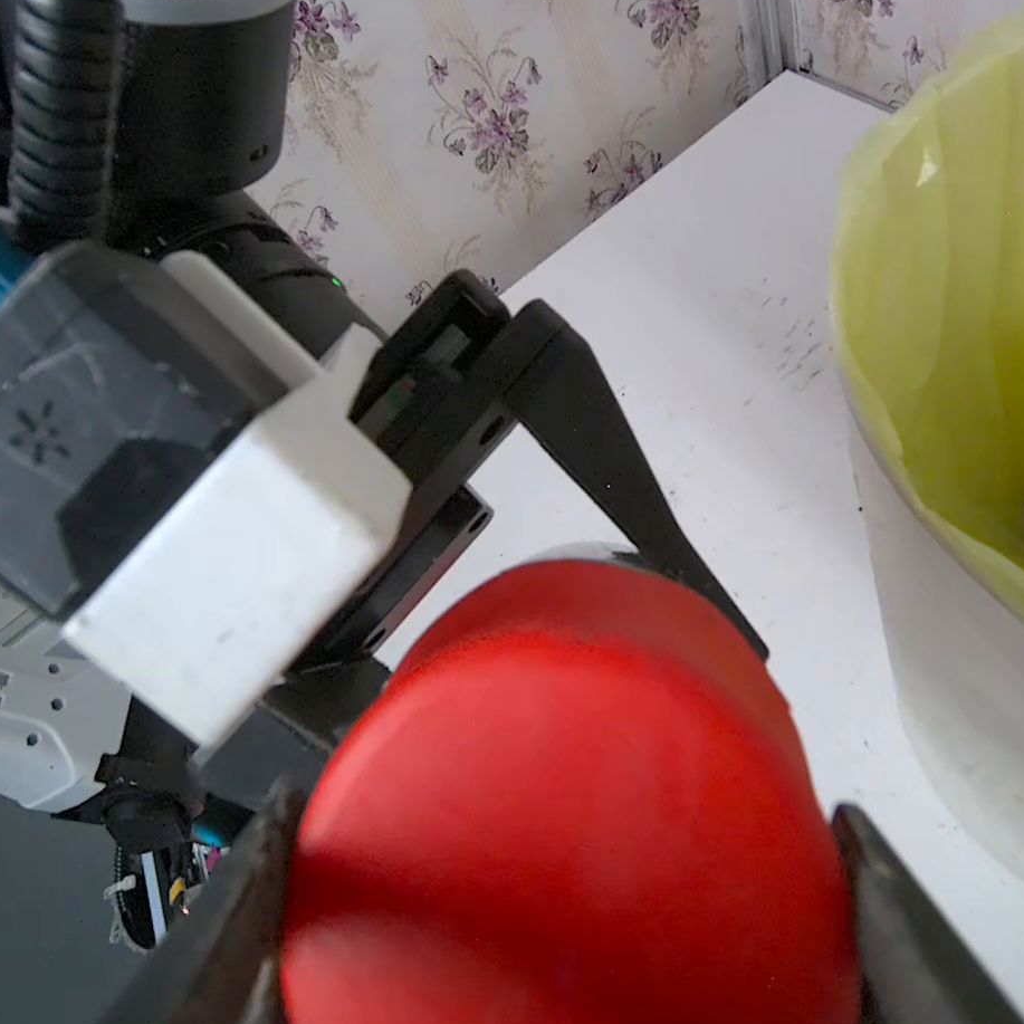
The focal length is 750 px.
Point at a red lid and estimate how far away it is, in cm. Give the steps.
Location: (568, 884)
Opposite edges: (302, 826), (828, 826)
Size in pixels = 828 - 302 = 526 px
Physical size ≈ 5.7 cm
Depth = focal length * physical size / size in pixels = 750 * 5.7 / 526 = 8.1 cm
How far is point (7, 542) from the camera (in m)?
0.084
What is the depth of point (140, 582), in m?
0.087
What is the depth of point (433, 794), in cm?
7.9
